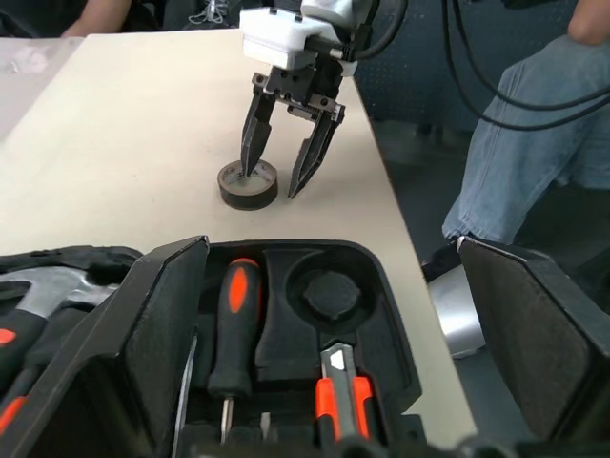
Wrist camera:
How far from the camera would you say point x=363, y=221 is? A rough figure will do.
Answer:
31 cm
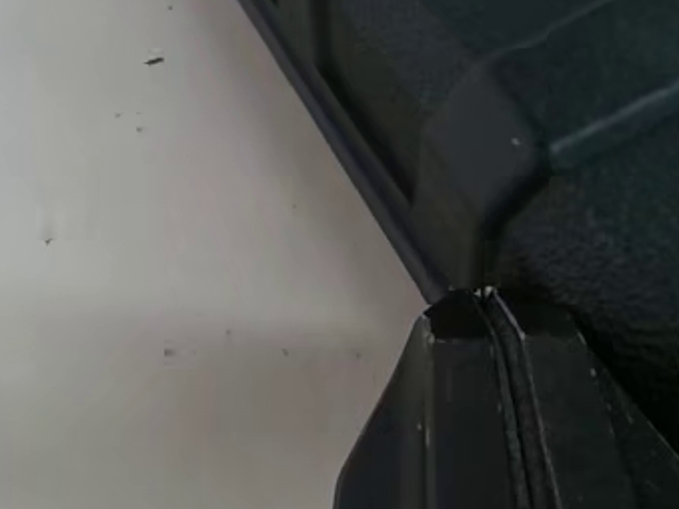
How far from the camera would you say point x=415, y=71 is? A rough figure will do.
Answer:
10 cm
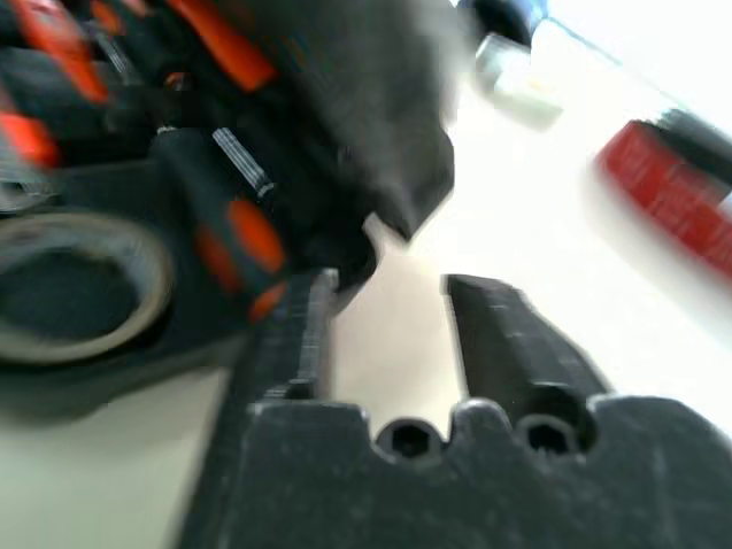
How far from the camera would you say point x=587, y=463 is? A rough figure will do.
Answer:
5 cm
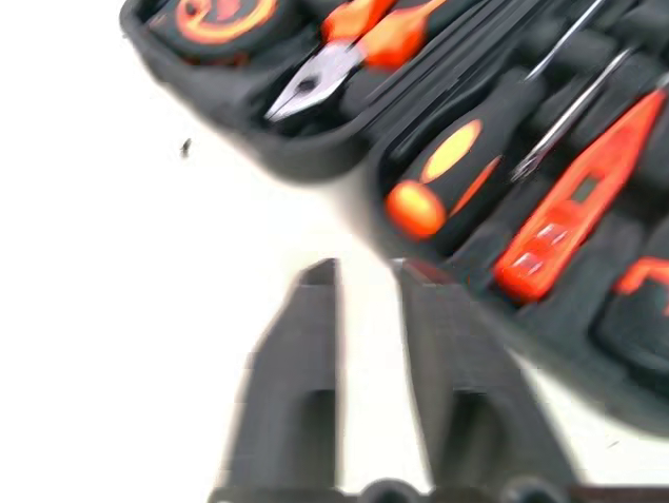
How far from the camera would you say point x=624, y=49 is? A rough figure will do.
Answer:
18 cm
